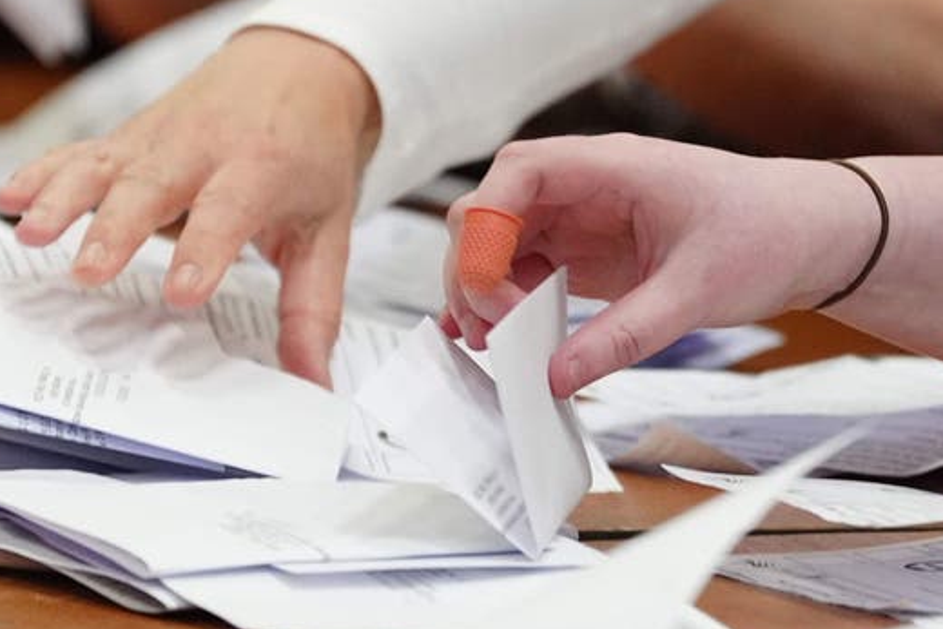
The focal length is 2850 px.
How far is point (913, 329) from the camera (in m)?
0.96
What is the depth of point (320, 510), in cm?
89.1
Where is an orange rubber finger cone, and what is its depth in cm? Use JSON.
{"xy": [486, 247], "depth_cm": 88.7}
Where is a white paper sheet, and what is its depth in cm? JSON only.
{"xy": [231, 521], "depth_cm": 87.0}
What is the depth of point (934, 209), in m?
0.93
